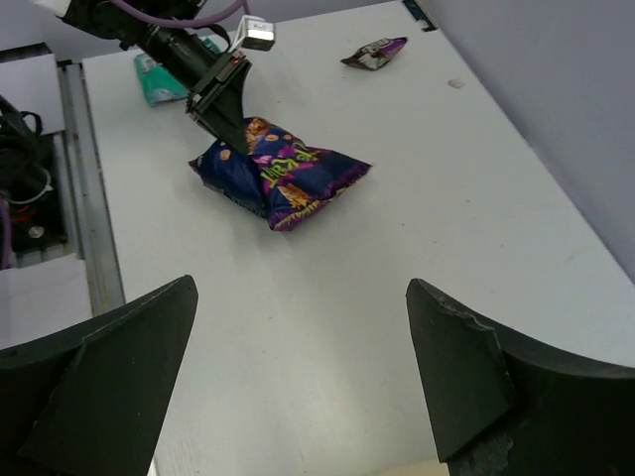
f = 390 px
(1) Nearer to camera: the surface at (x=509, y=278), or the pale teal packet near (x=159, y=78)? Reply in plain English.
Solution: Weighing the surface at (x=509, y=278) against the pale teal packet near (x=159, y=78) for camera distance, the nearer is the surface at (x=509, y=278).
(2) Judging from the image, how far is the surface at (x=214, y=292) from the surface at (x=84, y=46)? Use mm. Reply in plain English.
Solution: The distance of the surface at (x=214, y=292) from the surface at (x=84, y=46) is about 579 millimetres.
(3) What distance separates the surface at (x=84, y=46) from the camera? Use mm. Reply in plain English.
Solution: The camera is separated from the surface at (x=84, y=46) by 738 millimetres.
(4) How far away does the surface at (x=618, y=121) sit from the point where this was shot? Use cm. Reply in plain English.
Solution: From the lens, the surface at (x=618, y=121) is about 53.6 centimetres away.
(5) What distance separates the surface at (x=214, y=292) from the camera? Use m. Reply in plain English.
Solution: From the lens, the surface at (x=214, y=292) is about 0.532 metres away.
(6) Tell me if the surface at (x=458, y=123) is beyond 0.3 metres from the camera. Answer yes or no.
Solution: Yes.
